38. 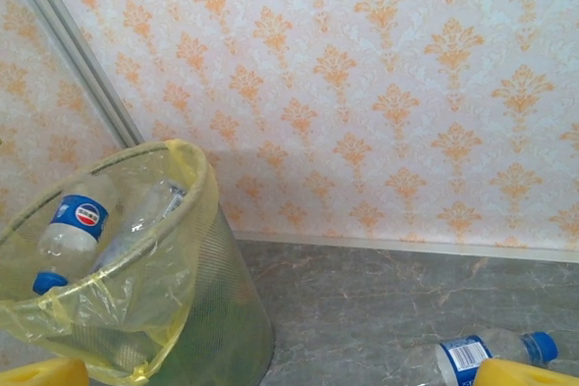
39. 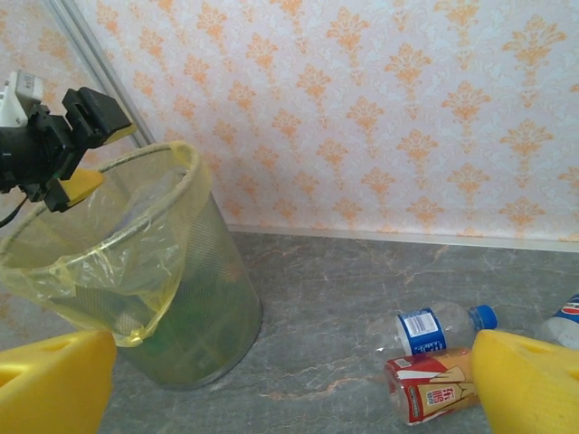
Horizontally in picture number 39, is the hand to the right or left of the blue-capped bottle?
left
